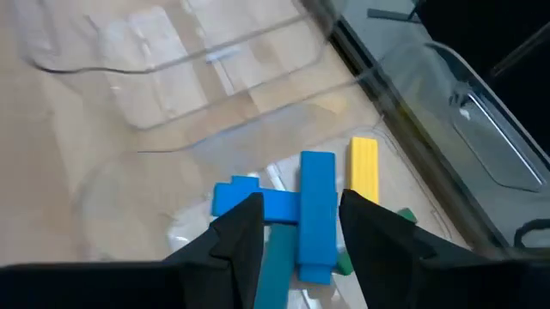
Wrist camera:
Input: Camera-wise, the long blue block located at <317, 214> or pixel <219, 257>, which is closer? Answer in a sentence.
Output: Of pixel <219, 257> and the long blue block located at <317, 214>, the one nearer the lens is pixel <219, 257>.
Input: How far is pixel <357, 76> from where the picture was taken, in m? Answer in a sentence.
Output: Relative to the camera, pixel <357, 76> sits at a depth of 0.31 metres.
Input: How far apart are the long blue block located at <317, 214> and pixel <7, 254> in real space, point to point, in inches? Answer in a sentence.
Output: Pixel <7, 254> lies at a distance from the long blue block located at <317, 214> of about 10 inches.
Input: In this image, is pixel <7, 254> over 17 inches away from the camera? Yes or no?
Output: No
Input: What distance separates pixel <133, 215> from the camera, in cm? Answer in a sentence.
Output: The camera sees pixel <133, 215> at a depth of 25 centimetres.
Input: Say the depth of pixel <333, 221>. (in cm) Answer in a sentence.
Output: Seen from the camera, pixel <333, 221> lies at a depth of 22 centimetres.
